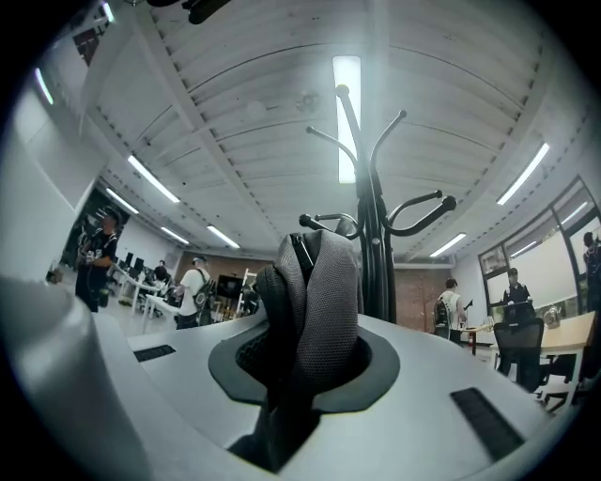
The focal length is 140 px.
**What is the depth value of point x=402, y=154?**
around 1.33m

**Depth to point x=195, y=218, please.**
around 3.05m

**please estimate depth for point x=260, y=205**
around 2.61m

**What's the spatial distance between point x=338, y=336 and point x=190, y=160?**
around 2.74m

